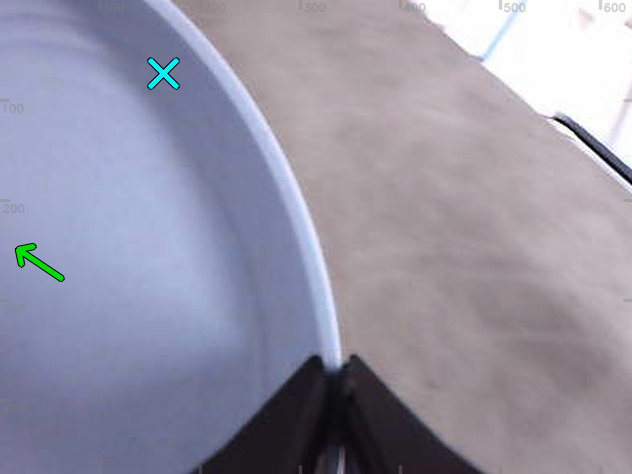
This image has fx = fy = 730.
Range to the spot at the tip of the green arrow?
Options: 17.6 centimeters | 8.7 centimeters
17.6 centimeters
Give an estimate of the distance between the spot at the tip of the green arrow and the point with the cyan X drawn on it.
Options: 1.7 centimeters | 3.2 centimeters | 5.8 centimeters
5.8 centimeters
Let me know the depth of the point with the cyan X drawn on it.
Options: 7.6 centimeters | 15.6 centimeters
15.6 centimeters
